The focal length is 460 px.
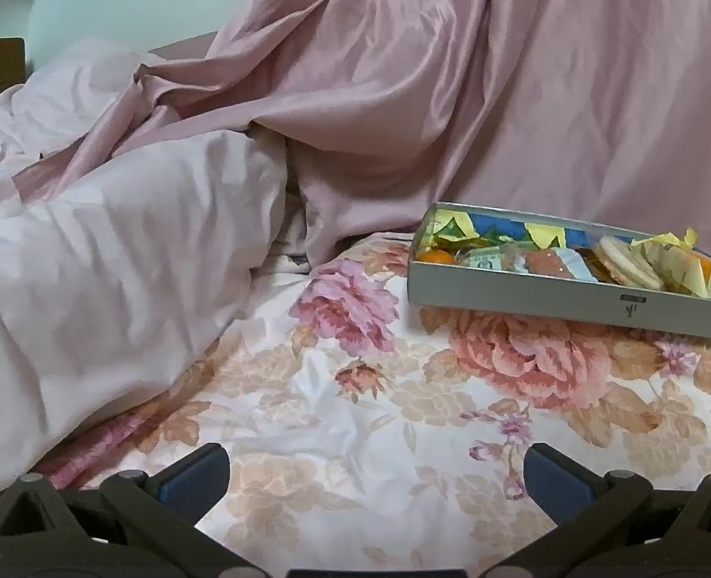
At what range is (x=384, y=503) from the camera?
0.248 m

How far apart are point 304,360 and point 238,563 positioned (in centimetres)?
32.8

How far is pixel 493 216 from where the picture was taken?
1.847 ft

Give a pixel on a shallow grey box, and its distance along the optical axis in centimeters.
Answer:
[585, 299], 32.2 centimeters

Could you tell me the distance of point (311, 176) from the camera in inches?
20.18

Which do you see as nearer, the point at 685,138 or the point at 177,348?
the point at 177,348

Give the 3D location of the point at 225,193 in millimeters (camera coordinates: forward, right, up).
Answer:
(398, -118, 89)

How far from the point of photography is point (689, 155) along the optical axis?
1.756 feet

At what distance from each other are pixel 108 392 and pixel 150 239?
11.6 cm

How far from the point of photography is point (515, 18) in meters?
0.497

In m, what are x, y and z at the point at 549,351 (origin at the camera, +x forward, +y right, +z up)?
(0.370, 0.169, -0.052)

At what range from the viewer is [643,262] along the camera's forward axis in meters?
0.361

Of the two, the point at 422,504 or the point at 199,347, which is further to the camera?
the point at 199,347

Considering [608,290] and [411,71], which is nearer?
[608,290]

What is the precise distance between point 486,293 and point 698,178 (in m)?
0.513

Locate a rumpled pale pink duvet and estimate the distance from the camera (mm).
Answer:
(36,296), 221 mm

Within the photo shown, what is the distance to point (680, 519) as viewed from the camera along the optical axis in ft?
0.198

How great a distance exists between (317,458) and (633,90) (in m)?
0.640

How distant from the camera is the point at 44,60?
0.929 m
